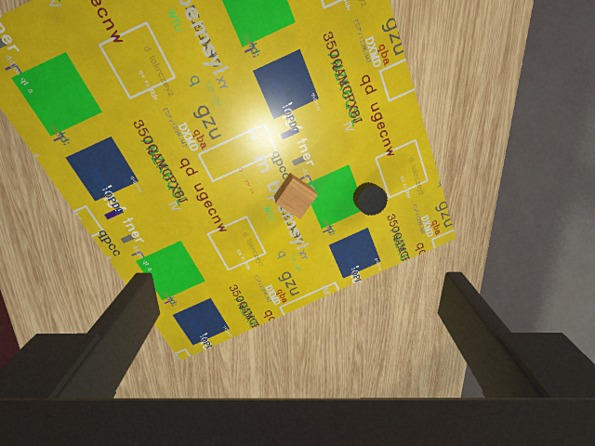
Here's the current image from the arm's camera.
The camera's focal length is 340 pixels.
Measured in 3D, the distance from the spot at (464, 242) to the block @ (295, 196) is 9 in.
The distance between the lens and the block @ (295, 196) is 13 in.
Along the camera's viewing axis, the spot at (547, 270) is 26 in out.
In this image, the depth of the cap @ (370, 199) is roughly 14 in.
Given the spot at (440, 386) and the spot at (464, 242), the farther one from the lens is the spot at (440, 386).
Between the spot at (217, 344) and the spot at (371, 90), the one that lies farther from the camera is the spot at (217, 344).
